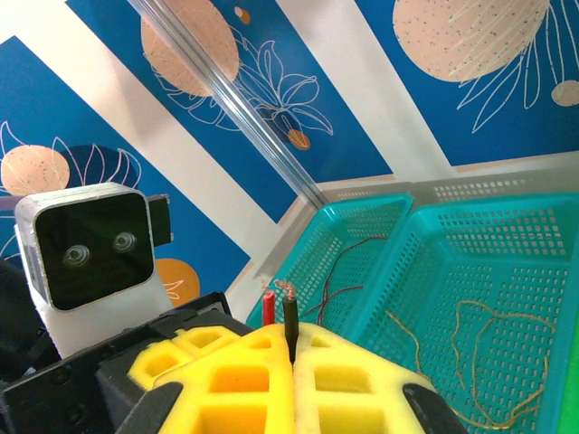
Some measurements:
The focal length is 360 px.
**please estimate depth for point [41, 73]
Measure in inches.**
The depth of point [41, 73] is 25 inches.

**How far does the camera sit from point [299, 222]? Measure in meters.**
The range from the camera to point [299, 222] is 0.94 meters.

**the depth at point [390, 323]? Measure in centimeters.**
From the viewpoint of this photo, point [390, 323] is 56 centimeters away.

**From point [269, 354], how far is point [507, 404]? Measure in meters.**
A string stretched from point [269, 354] to point [507, 404] would measure 0.48 meters.

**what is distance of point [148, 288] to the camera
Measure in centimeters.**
The camera sees point [148, 288] at a depth of 16 centimeters.

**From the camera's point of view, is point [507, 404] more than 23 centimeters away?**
Yes.

